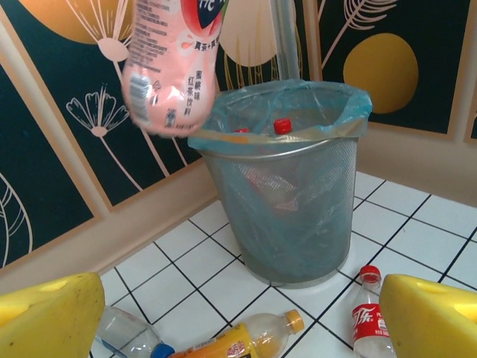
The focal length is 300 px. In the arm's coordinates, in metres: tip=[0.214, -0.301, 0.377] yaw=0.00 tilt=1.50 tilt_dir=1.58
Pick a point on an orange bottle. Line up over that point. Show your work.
Orange bottle: at (238, 339)
Spot straight below the gripper: below the image
Offset right in the image ≈ -0.059 m
Offset up in the image ≈ 0.167 m
Image right, in the arm's axes = (cos(yaw), sin(yaw)) = (cos(0.00), sin(0.00)) = (1.000, 0.000)
Image up, in the arm's axes = (-sin(yaw), cos(yaw)) = (0.000, 1.000)
Move = offset right × image right + offset up × image up = -0.059 × (1.000, 0.000) + 0.167 × (0.000, 1.000) = (-0.059, 0.167) m
New position = tip + move = (0.214, -0.301) + (-0.059, 0.167) = (0.155, -0.134) m
Length of the move = √((-0.059)² + 0.167²) = 0.177 m
Lined up already (within 0.02 m)? 0.177 ≥ 0.02, so no
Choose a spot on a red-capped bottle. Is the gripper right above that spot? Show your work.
Red-capped bottle: at (282, 125)
Spot straight below the gripper: below the image
Offset right in the image ≈ 0.053 m
Offset up in the image ≈ 0.421 m
Image right, in the arm's axes = (cos(yaw), sin(yaw)) = (cos(0.00), sin(0.00)) = (1.000, 0.000)
Image up, in the arm's axes = (-sin(yaw), cos(yaw)) = (0.000, 1.000)
Move = offset right × image right + offset up × image up = 0.053 × (1.000, 0.000) + 0.421 × (0.000, 1.000) = (0.053, 0.421) m
New position = tip + move = (0.214, -0.301) + (0.053, 0.421) = (0.267, 0.120) m
Length of the move = √(0.053² + 0.421²) = 0.424 m
Lined up (within 0.02 m)? 0.424 ≥ 0.02, so no
